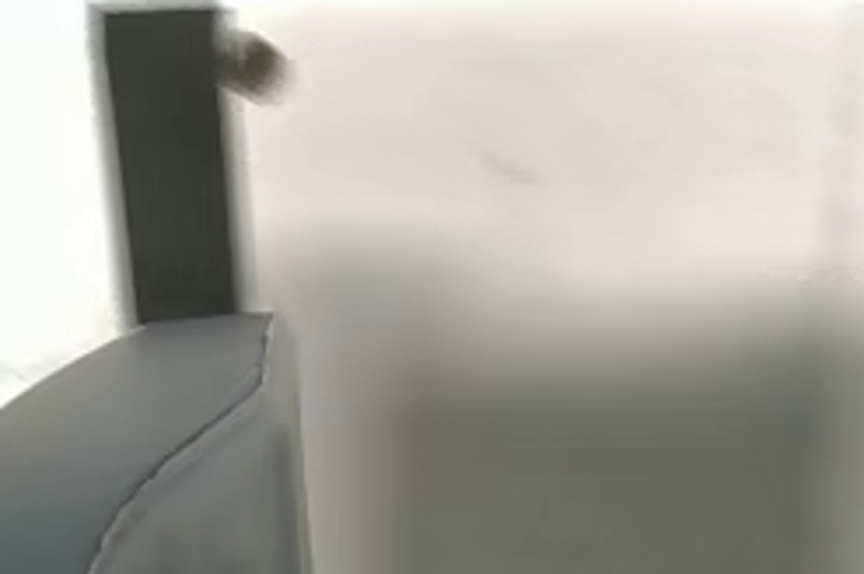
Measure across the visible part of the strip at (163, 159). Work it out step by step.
Actual size ≈ 2.0 cm
Edge pixels: (107, 166), (232, 151)
Size in the image = √((232 − 107)² + (166 − 151)²) = 126 px
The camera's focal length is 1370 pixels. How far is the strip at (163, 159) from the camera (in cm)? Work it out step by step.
Depth = focal length × actual size ÷ size in the image = 1370 × 2.0 ÷ 126 = 21.7 cm
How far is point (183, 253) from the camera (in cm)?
21.7
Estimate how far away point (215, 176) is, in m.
0.211
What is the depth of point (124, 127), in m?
0.209
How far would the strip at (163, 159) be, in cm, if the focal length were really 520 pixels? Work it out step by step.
Depth = focal length × actual size ÷ size in the image = 520 × 2.0 ÷ 126 = 8.3 cm
